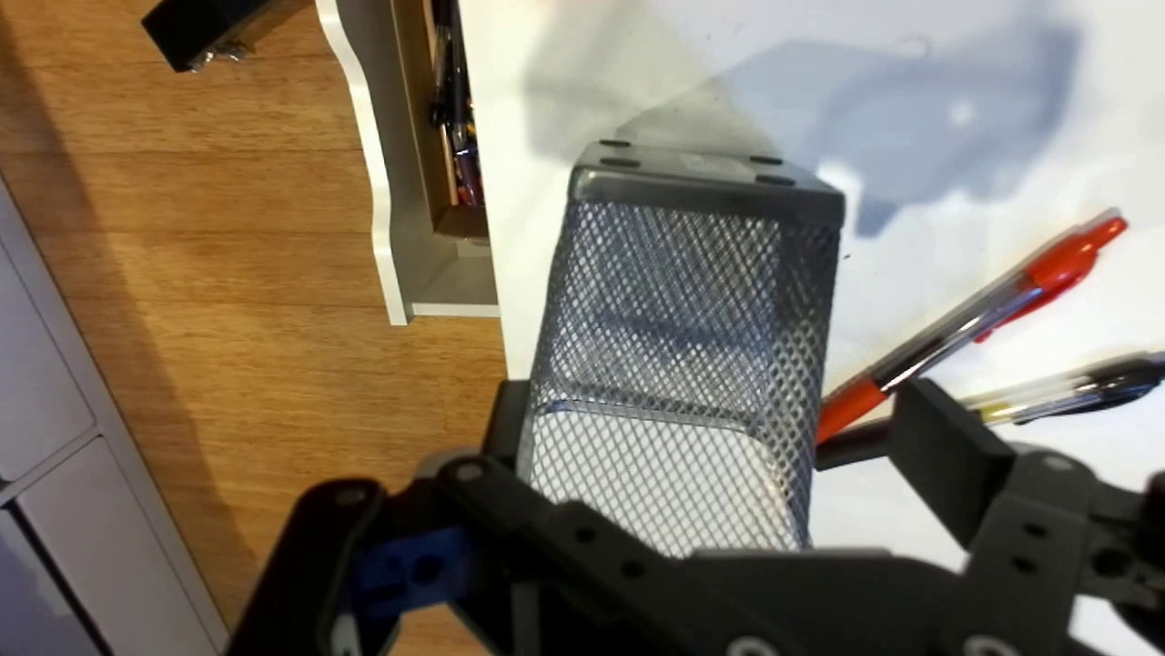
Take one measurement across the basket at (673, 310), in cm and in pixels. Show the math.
Physical size ≈ 7.6 cm
Opposite edges: (539, 338), (823, 369)
Size in pixels = sqrt((823 - 539)^2 + (369 - 338)^2) = 286 px
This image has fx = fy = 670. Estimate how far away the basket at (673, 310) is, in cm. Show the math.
Depth = focal length * physical size / size in pixels = 670 * 7.6 / 286 = 17.8 cm
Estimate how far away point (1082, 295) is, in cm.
23.1
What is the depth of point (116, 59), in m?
1.068
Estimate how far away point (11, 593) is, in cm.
130.6
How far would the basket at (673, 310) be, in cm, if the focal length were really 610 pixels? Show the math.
Depth = focal length * physical size / size in pixels = 610 * 7.6 / 286 = 16.2 cm
